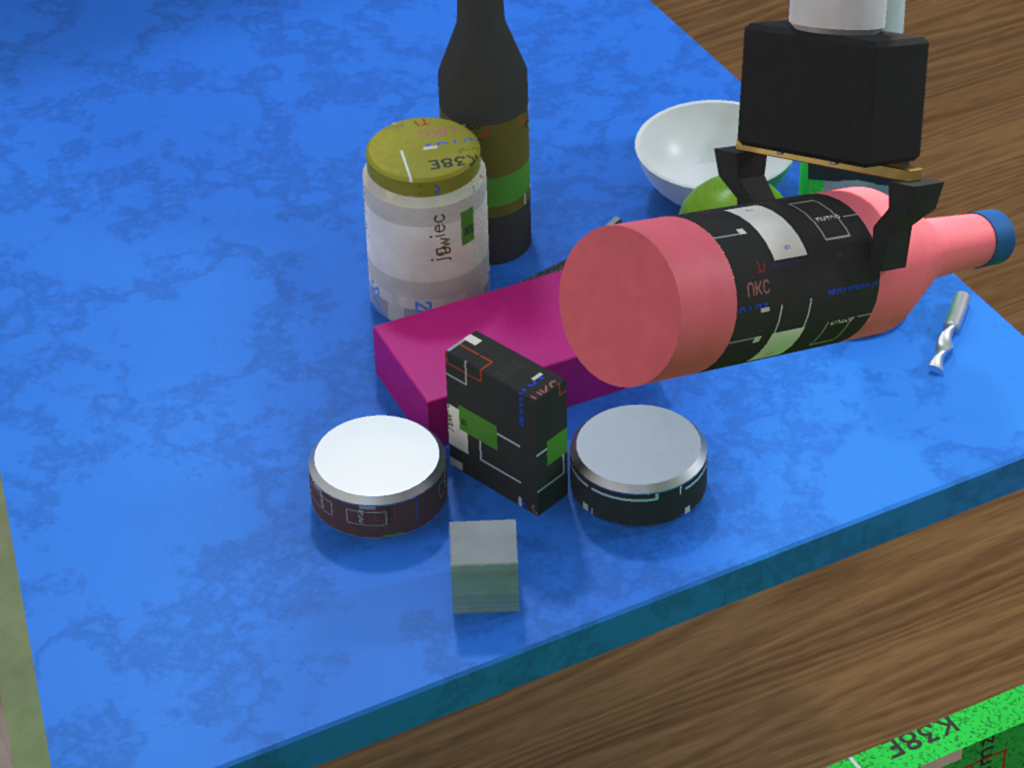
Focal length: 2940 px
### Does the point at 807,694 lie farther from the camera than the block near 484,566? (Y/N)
Y

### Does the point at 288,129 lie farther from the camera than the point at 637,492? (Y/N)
Y

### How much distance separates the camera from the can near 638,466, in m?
1.80 m

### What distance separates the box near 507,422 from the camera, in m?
1.79 m

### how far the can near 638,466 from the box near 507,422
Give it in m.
0.08 m

